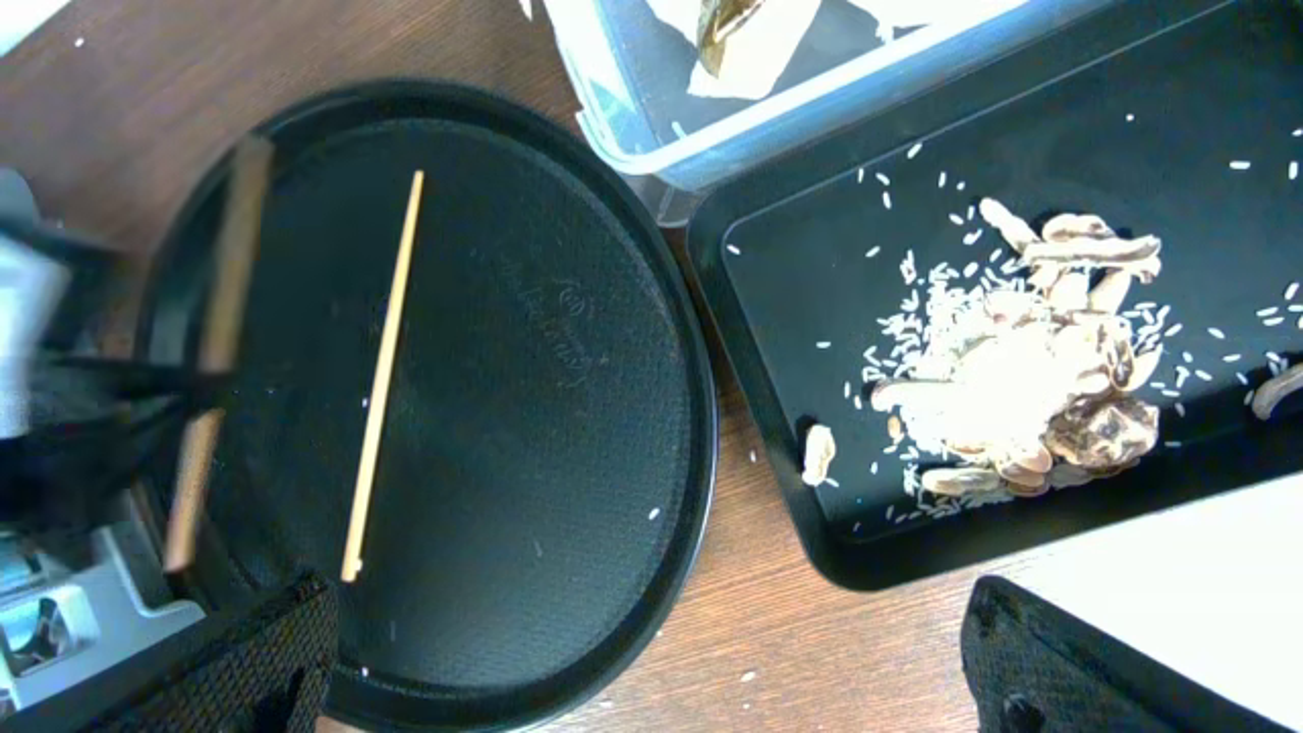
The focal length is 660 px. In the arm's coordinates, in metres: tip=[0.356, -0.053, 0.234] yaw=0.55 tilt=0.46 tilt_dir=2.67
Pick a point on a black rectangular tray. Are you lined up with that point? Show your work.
Black rectangular tray: pixel (1102, 125)
Going straight down, the gripper lands at: (765, 422)
Gap right in the picture ≈ 0.142 m
Gap up in the picture ≈ 0.134 m
Picture right, in the arm's axes = (cos(yaw), sin(yaw)) = (cos(0.55), sin(0.55)) = (0.853, 0.523)
Picture up, in the arm's axes = (-sin(yaw), cos(yaw)) = (-0.523, 0.853)
Move = gap right · picture right + gap up · picture up = 0.142 · (0.853, 0.523) + 0.134 · (-0.523, 0.853) = (0.051, 0.189) m
New position = tip + move = (0.356, -0.053) + (0.051, 0.189) = (0.407, 0.136) m
Distance to move = √(0.051² + 0.189²) = 0.196 m
Lined up (within 0.02 m)? 0.196 ≥ 0.02, so no
